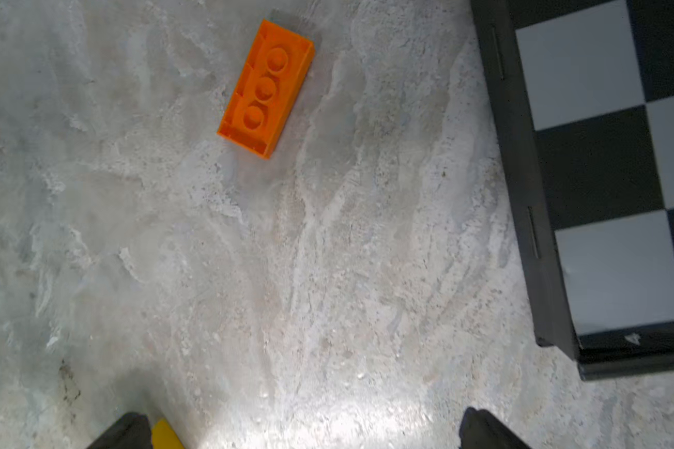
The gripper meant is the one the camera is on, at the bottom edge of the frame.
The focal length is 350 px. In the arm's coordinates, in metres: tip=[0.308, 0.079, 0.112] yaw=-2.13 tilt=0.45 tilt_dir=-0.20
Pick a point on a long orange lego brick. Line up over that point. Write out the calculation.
Long orange lego brick: at (280, 55)
Going straight down, the gripper lands at: (332, 316)
Gap right in the picture ~ -0.029 m
Gap up in the picture ~ 0.135 m
Picture right, in the arm's axes = (cos(yaw), sin(yaw)) = (cos(-2.13), sin(-2.13)) = (-0.531, -0.848)
Picture up, in the arm's axes = (-sin(yaw), cos(yaw)) = (0.848, -0.531)
Move = gap right * picture right + gap up * picture up = -0.029 * (-0.531, -0.848) + 0.135 * (0.848, -0.531) = (0.130, -0.047) m
Target = tip + move = (0.308, 0.079) + (0.130, -0.047) = (0.438, 0.032) m
Length of the move = sqrt(0.130**2 + (-0.047)**2) = 0.138 m
Lined up before the move (within 0.02 m)? 0.138 >= 0.02, so no
